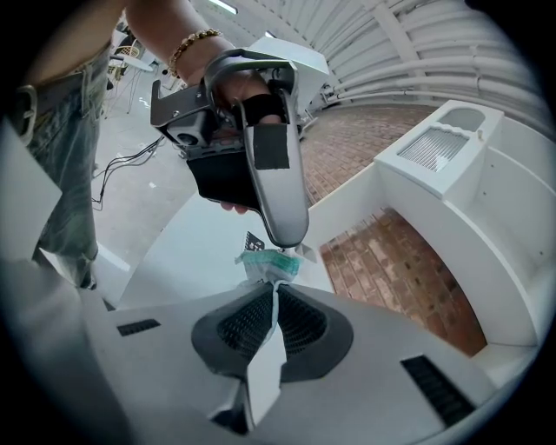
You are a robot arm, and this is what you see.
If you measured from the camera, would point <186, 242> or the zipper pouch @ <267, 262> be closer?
The zipper pouch @ <267, 262> is nearer.
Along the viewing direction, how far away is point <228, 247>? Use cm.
It's 31.8 cm away.
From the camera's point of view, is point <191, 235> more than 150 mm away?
yes
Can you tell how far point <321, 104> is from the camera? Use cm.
I'd say 264.3 cm.
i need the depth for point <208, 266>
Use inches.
Looks like 9.7 in.
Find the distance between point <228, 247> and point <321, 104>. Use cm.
That's roughly 401.1 cm.
